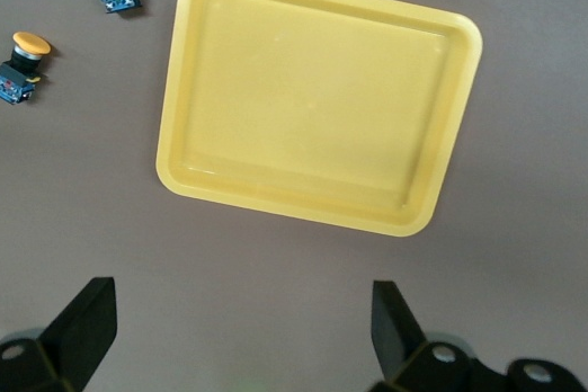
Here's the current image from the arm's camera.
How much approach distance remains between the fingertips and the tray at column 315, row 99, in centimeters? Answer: Along the gripper's pointing direction, the tray at column 315, row 99 lies ahead of the fingertips by 36.2 cm.
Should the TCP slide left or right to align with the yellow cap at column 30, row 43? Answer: To bring the tool in line with the yellow cap at column 30, row 43, nudge it left.
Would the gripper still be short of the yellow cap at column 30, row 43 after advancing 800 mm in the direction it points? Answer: no
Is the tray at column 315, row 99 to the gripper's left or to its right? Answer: Relative to my fingers, the tray at column 315, row 99 is on my right.
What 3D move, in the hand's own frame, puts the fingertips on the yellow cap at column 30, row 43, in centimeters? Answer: In the end effector's own frame, reaching the yellow cap at column 30, row 43 takes a move of 26.1 cm to the left, 12.1 cm up and 33.7 cm forward.
